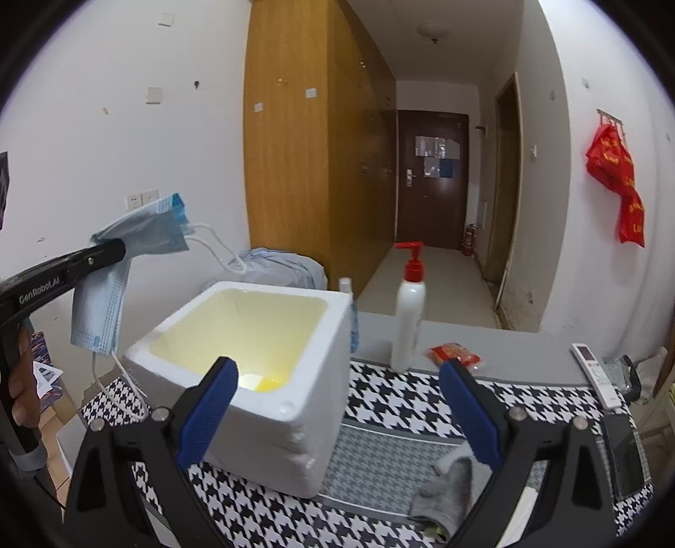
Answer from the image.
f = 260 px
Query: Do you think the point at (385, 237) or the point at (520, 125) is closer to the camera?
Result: The point at (520, 125) is nearer the lens.
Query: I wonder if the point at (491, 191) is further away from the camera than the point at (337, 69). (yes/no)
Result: yes
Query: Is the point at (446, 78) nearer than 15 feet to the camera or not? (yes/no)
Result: yes
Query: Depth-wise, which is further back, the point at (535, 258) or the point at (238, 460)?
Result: I think the point at (535, 258).
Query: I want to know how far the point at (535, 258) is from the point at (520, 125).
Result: The distance is about 3.4 feet.
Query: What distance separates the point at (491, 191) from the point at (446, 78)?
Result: About 6.0 feet, straight-line.
